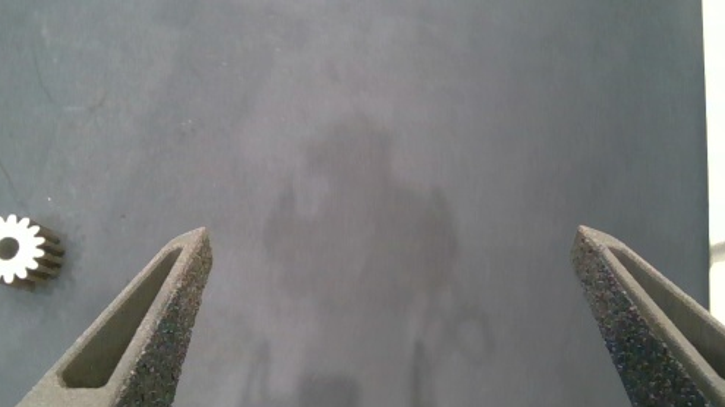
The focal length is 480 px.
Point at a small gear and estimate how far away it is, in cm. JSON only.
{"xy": [16, 251], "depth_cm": 29.1}
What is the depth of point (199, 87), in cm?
33.8
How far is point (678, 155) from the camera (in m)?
0.36
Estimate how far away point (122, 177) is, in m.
0.32
